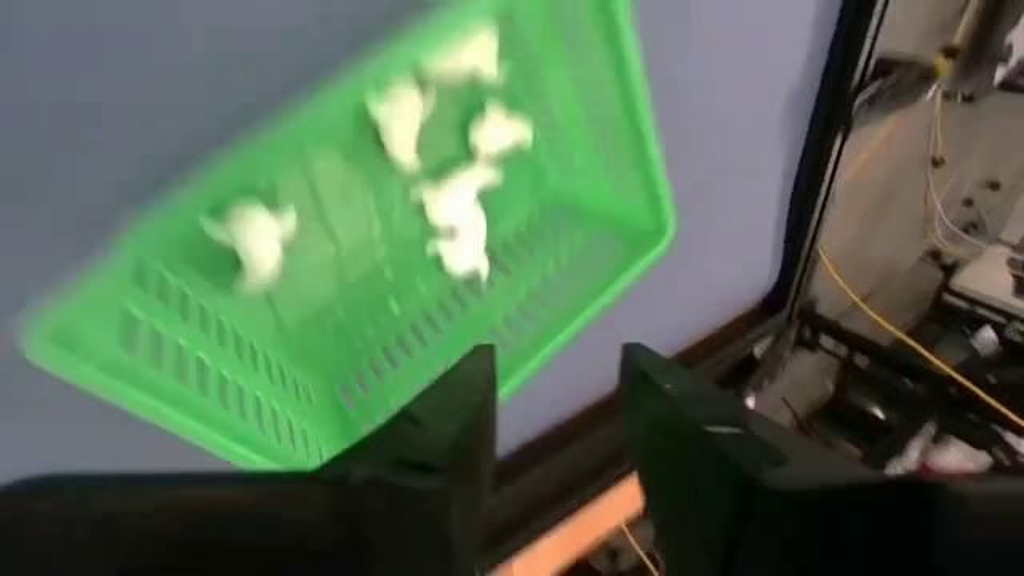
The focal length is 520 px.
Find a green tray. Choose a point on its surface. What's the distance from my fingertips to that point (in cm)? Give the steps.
Where the fingertips would meet: pixel (555, 375), depth ≈ 10.9 cm
Green tray: pixel (272, 373), depth ≈ 17.1 cm
Ahead = object depth - fingertip depth = 17.1 - 10.9 = 6.2 cm
Right of the fingertips ≈ -8.7 cm
Down from the fingertips ≈ 1.0 cm
Distance = √(ahead² + right² + down²) = √(6.2² + (-8.7)² + 1.0²) = 10.7 cm
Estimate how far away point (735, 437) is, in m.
0.065
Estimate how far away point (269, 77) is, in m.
0.146
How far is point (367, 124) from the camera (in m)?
0.164
